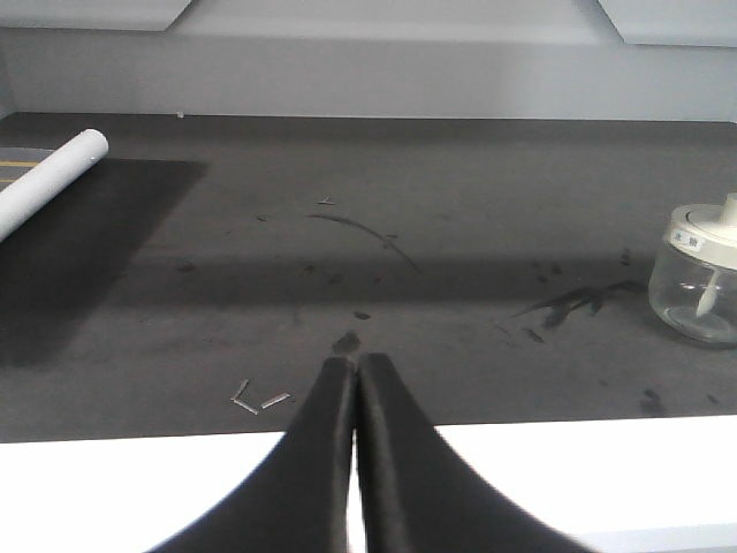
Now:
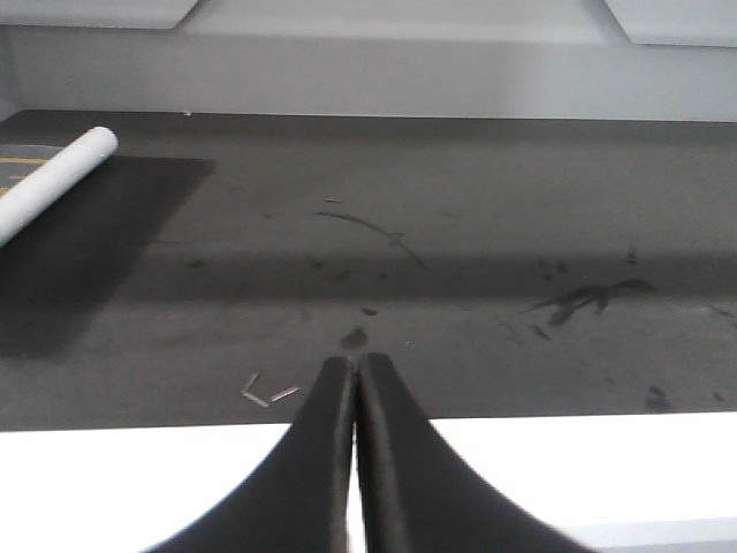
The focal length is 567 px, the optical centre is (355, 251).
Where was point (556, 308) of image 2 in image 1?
[550, 310]
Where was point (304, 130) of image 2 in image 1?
[297, 132]
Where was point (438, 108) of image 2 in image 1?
[432, 109]
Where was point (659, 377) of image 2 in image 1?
[653, 380]
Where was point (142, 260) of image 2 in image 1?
[132, 265]
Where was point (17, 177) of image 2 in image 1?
[7, 181]
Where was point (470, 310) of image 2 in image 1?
[463, 313]
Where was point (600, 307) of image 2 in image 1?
[594, 309]
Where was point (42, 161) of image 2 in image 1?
[32, 164]
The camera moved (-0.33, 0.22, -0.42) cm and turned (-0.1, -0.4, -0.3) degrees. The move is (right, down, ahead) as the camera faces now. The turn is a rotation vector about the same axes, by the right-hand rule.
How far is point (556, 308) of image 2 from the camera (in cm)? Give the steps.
In image 1: (550, 310)
Lens distortion: small
Without the rotation = (550, 310) rotated by (0.1, 0.4, 0.3) degrees = (554, 310)
Shift in x = 554 − 556 = -2 px, too small to triangulate
Depth ≈ 45.5 cm
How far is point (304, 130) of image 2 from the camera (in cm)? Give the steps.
In image 1: (297, 132)
Lens distortion: small
Without the rotation = (297, 132) rotated by (0.1, 0.4, 0.3) degrees = (302, 131)
Shift in x = 302 − 304 = -2 px, too small to triangulate
Depth ≈ 88.7 cm
